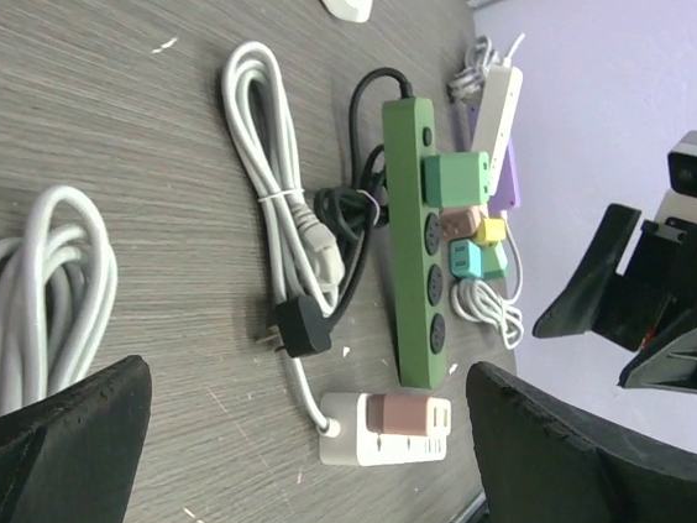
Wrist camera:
closer_to_gripper the plug seen at [302, 324] vs the white power strip seen at [360, 448] - the plug
